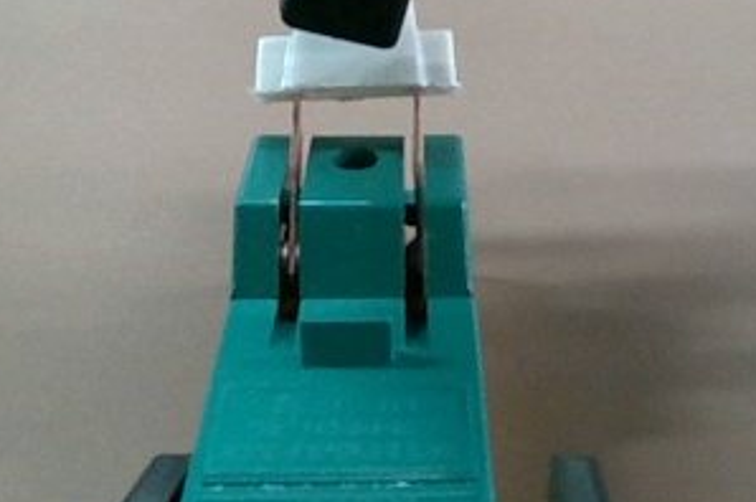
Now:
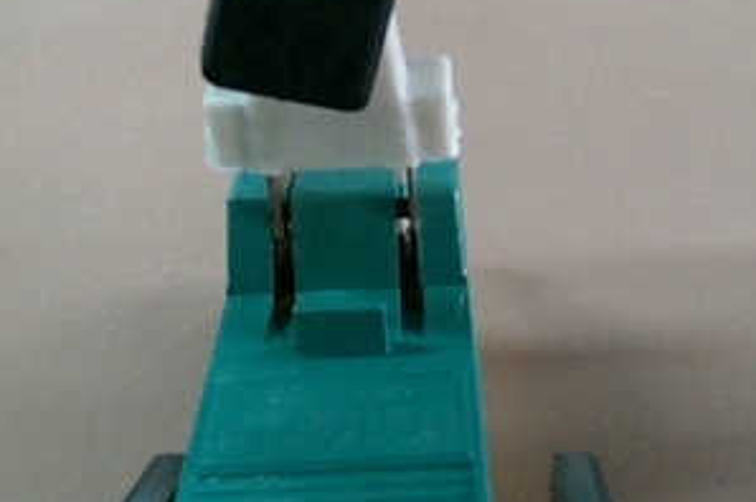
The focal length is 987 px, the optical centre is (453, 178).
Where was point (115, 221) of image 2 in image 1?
[114, 227]
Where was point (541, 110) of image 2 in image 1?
[540, 116]
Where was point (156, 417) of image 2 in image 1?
[156, 415]
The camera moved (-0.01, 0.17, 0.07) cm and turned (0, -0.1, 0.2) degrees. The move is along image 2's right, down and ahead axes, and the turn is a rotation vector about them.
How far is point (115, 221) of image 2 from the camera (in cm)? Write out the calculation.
In image 1: (114, 227)
Lens distortion: small
Corrected for the turn = (114, 227) rotated by (0, 0.1, -0.2) degrees = (116, 228)
Parallax in y = 228 − 221 = 7 px, too small to triangulate
Depth by eye ≈ 25.8 cm
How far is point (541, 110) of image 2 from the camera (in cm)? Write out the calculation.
In image 1: (540, 116)
Lens distortion: small
Corrected for the turn = (540, 116) rotated by (0, 0.1, -0.2) degrees = (542, 116)
Parallax in y = 116 − 110 = 6 px, too small to triangulate
Depth by eye ≈ 31.4 cm
